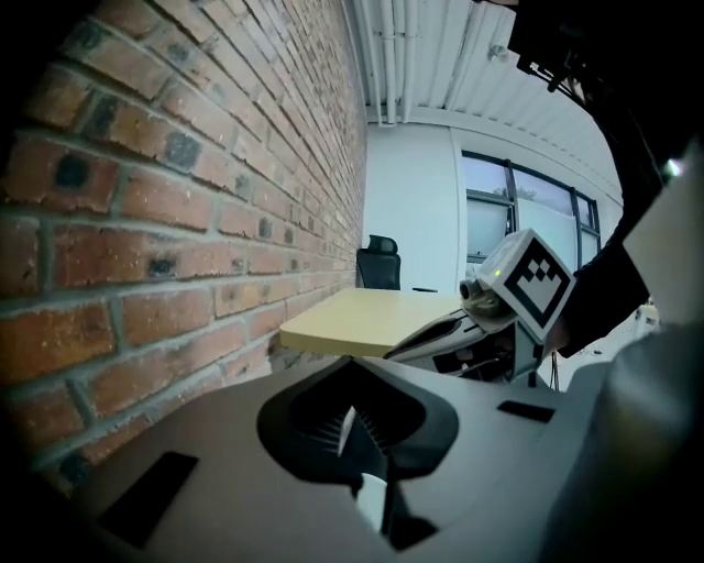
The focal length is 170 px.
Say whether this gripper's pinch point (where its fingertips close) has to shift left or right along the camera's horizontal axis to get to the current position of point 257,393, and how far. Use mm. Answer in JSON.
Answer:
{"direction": "left", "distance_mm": 50}

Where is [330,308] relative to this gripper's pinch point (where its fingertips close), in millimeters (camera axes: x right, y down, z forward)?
(-62, 37, 364)

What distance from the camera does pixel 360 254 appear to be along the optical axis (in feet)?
4.72

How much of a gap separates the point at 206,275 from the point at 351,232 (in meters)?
1.02

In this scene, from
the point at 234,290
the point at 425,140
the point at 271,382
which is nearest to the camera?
the point at 271,382

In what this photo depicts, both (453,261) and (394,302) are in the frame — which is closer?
(394,302)

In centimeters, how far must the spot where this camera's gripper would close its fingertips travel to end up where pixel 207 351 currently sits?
21.2

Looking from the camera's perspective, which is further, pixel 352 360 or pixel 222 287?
pixel 222 287

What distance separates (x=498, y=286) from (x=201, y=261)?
11.75 inches

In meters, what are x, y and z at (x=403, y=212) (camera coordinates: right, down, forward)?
(0.583, -0.700, 1.685)

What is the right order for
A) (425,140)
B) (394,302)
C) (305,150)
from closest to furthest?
(305,150) < (394,302) < (425,140)

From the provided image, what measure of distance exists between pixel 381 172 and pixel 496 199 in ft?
5.34

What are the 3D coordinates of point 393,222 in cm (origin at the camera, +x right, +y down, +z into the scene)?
(47.4, -59.0, 171.0)

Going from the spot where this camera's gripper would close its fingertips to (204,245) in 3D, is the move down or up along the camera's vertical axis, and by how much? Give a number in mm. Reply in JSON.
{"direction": "up", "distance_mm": 93}

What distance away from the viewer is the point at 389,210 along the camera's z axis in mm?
1710

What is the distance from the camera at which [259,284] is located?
0.917ft

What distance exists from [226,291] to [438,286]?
184.4cm

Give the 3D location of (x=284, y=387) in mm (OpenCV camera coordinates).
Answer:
(-31, 53, 68)

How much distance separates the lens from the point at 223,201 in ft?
0.61

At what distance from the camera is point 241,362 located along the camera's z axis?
0.23 metres

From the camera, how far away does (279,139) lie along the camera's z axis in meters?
0.27

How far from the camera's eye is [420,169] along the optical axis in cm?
162.2

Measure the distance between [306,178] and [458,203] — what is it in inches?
72.79

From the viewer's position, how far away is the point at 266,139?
0.768 feet

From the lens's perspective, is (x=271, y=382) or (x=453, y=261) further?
(x=453, y=261)

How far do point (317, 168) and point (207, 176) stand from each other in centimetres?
39.8

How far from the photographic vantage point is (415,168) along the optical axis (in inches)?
64.27
